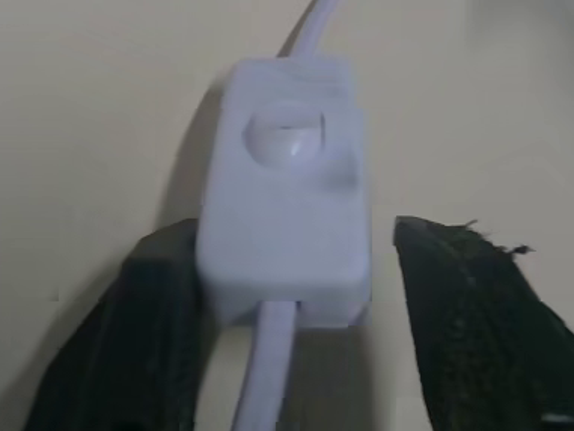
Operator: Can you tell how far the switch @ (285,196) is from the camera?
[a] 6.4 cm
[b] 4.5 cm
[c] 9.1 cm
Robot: c
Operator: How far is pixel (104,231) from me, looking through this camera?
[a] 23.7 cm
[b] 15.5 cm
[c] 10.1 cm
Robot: c
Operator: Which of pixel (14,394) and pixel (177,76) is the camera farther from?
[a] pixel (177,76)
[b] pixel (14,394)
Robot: a
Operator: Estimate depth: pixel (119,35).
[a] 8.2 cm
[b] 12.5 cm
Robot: b
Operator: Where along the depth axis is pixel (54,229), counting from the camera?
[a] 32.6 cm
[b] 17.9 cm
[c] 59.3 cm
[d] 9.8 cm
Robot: d
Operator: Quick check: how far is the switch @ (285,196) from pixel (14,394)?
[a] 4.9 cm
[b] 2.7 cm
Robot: a
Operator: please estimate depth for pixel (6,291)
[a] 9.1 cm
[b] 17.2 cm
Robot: a
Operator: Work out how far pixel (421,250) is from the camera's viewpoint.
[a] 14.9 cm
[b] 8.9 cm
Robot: b
